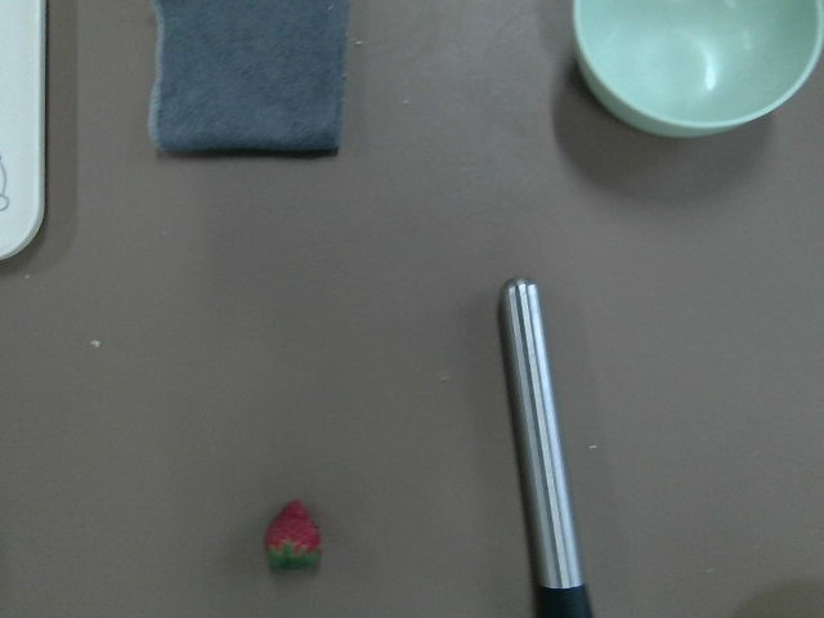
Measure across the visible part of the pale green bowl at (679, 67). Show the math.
Real size ≈ 12.2 cm
Opposite edges: (581, 68), (813, 68)
Apparent size = 813 − 581 = 232 px
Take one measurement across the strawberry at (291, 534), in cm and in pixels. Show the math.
Real size ≈ 2.9 cm
Opposite edges: (266, 537), (318, 532)
Apparent size = √((318 − 266)² + (537 − 532)²) = 52 px
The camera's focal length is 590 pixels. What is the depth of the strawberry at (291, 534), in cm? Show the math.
Distance from the camera = focal length × real size ÷ apparent size = 590 × 2.9 ÷ 52 = 32.9 cm
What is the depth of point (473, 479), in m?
0.354
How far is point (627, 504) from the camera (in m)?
0.350
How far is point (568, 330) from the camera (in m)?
0.363
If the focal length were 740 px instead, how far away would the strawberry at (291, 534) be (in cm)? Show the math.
Distance from the camera = focal length × real size ÷ apparent size = 740 × 2.9 ÷ 52 = 41.3 cm
